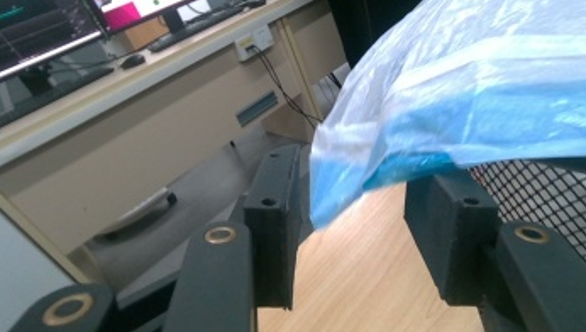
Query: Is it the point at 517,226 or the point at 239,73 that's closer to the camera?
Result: The point at 517,226 is closest.
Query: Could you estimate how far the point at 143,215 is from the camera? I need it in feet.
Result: Depth: 6.2 feet.
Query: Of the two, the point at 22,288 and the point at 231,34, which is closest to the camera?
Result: The point at 22,288 is nearer the lens.
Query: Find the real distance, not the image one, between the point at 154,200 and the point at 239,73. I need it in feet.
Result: Approximately 2.7 feet.
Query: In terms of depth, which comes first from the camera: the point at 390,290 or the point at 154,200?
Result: That's the point at 390,290.
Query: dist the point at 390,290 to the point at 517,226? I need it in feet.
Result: approx 1.1 feet
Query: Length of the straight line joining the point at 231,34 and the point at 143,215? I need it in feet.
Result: About 3.3 feet.
